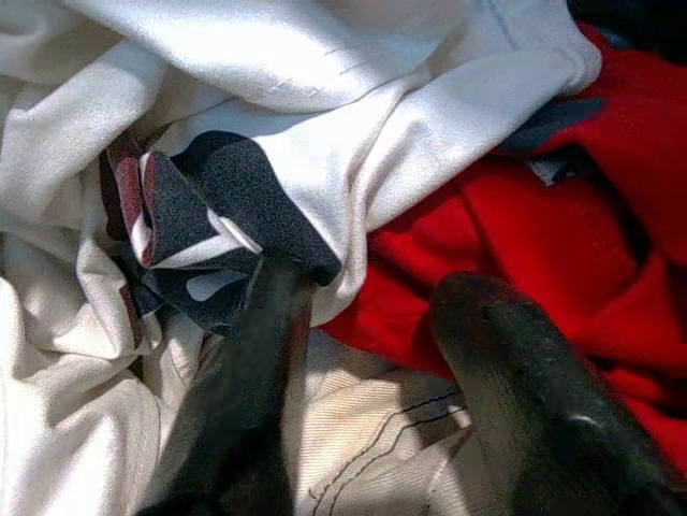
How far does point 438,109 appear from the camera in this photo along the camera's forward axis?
0.102 metres

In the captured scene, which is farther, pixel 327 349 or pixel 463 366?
pixel 327 349

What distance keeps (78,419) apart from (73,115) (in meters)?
0.072

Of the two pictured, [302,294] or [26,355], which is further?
[26,355]

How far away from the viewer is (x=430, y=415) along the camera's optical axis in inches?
4.66

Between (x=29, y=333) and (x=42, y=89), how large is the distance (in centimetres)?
6.4

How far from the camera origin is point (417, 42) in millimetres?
113

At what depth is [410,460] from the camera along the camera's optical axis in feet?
0.361

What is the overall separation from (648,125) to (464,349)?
66 millimetres

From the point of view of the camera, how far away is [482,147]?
0.100m

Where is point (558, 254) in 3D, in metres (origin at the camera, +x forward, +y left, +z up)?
(0.103, -0.051, 0.000)

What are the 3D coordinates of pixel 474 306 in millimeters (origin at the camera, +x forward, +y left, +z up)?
(80, -24, -10)

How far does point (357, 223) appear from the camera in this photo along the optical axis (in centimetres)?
10.0

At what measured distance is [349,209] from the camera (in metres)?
0.098

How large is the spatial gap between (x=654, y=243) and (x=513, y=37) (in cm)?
6.6

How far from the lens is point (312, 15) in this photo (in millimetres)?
93

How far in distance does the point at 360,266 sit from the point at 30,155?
0.077 meters

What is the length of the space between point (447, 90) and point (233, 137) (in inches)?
2.09

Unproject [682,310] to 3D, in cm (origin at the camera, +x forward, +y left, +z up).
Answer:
(9.0, -7.1, -1.2)

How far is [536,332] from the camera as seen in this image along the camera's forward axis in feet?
0.225
